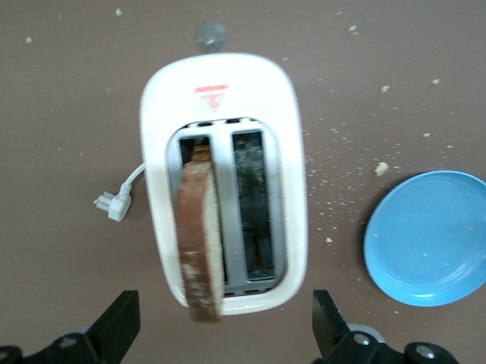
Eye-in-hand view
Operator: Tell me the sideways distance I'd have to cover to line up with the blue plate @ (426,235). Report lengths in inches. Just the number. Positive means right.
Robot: +10.6
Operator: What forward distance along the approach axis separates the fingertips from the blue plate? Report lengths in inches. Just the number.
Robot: 9.9
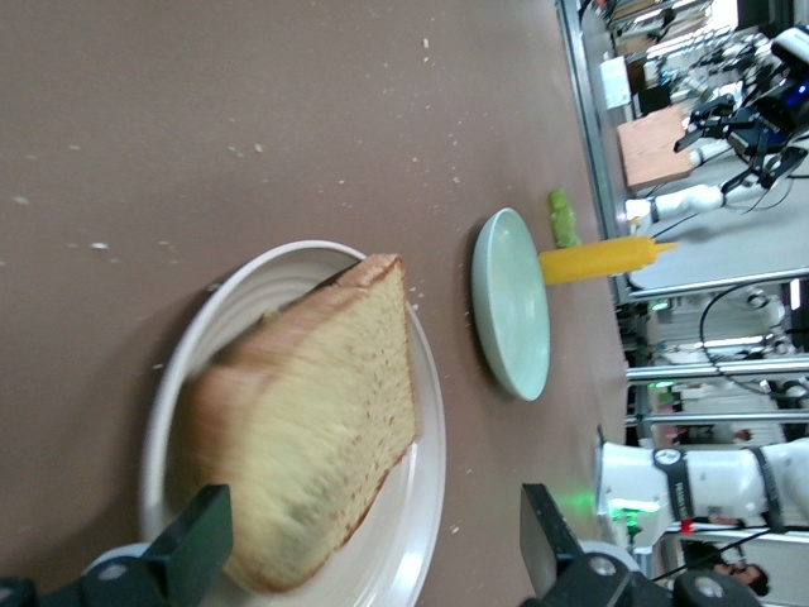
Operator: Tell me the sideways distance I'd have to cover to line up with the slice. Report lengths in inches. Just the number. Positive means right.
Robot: -1.3
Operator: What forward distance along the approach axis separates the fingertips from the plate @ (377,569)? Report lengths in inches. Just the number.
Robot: 3.7
